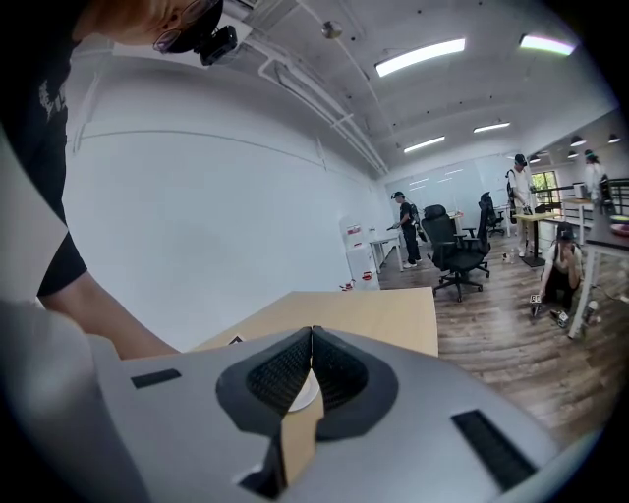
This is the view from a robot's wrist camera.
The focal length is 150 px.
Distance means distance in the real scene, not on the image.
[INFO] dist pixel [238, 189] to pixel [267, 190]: 26.9 cm.
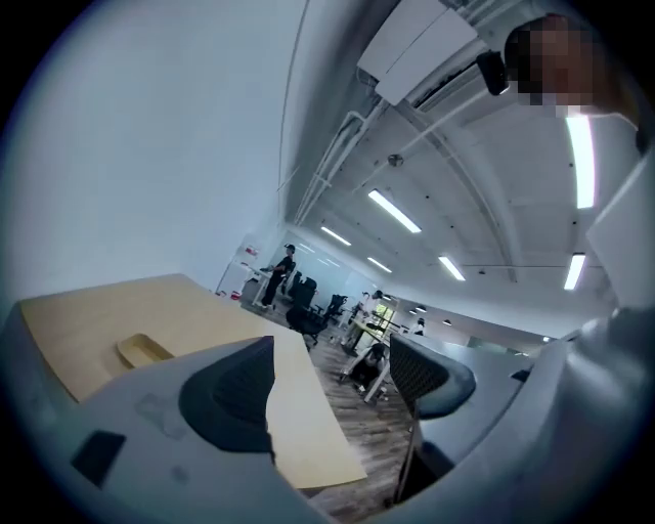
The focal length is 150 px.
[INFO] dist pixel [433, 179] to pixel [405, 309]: 455.4 cm.
